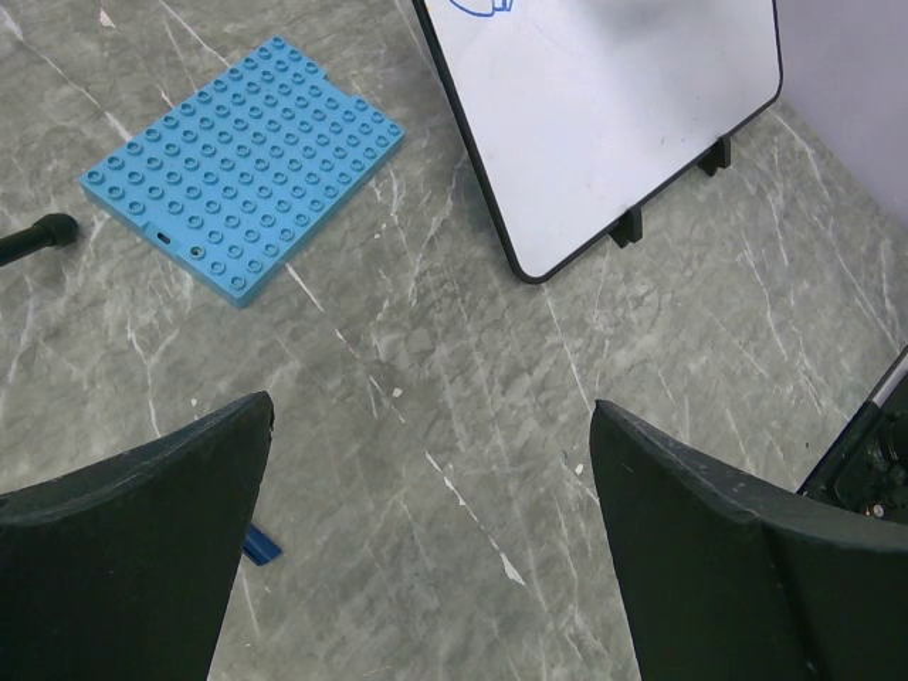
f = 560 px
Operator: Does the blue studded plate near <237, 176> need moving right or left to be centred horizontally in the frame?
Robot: right
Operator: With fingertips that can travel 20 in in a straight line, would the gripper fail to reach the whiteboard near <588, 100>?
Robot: No.
